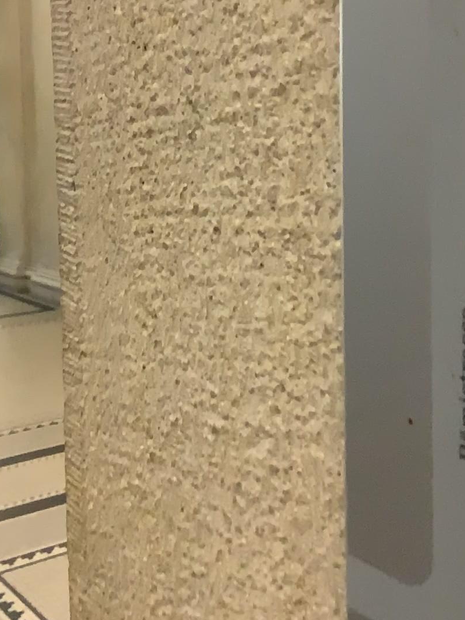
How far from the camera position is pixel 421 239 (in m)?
0.24

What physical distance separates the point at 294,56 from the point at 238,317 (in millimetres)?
95

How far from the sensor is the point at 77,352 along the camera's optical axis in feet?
1.39

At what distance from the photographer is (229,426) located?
0.35 meters

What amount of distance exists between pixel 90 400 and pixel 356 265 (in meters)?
0.20

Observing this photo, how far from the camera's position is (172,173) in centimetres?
35

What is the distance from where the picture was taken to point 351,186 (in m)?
0.26

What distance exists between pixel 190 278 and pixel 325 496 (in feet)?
0.31

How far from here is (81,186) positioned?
1.36 feet

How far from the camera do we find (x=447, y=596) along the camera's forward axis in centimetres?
25

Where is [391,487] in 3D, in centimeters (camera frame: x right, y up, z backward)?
(4, -5, -26)

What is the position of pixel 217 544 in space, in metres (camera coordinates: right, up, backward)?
(-0.01, -0.09, -0.36)

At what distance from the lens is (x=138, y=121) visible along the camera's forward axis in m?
0.36

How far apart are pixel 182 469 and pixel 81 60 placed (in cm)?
18

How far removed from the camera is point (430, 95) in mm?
229

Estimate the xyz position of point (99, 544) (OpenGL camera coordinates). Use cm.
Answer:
(-6, -11, -45)
